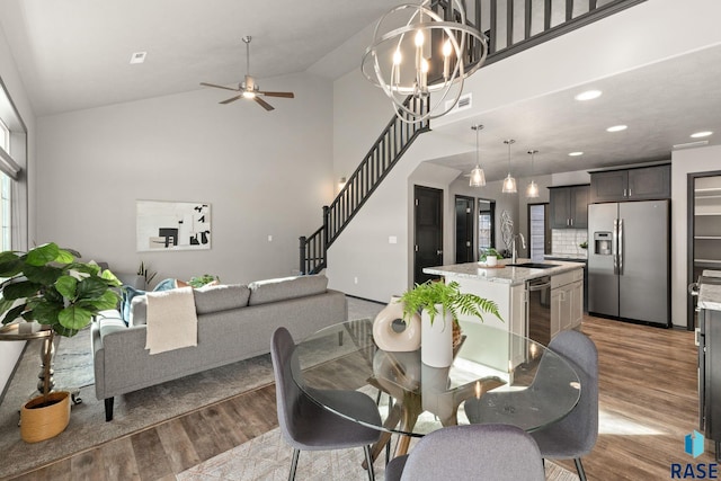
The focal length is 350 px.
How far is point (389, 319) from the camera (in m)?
1.739
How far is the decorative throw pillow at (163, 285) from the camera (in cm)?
362.5
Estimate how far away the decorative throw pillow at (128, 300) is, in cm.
304.4
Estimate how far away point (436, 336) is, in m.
1.556
